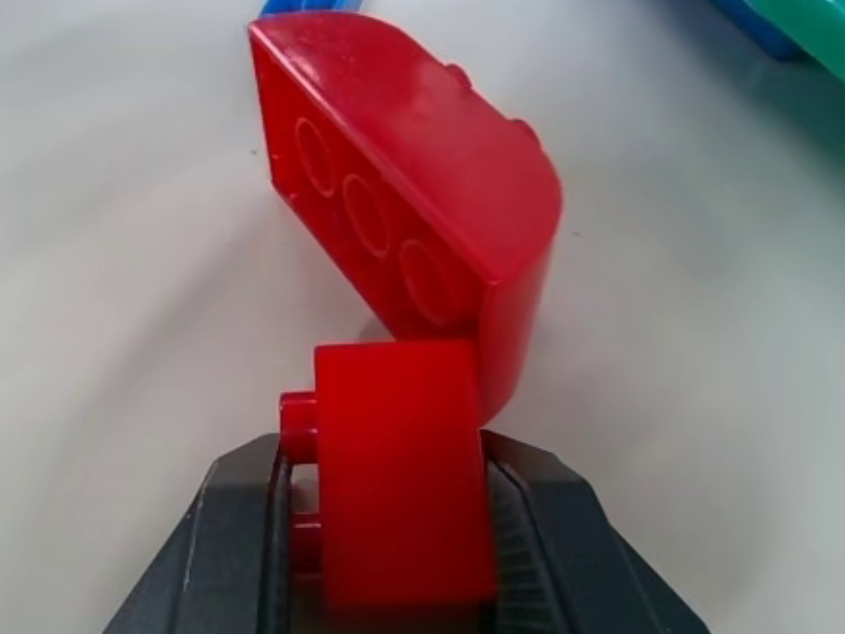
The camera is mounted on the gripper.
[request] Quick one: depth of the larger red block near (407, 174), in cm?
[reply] 9.6 centimetres
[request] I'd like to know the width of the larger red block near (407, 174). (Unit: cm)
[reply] 3.5 centimetres
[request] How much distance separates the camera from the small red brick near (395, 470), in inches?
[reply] 3.3 inches
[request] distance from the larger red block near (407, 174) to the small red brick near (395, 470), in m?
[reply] 0.038 metres
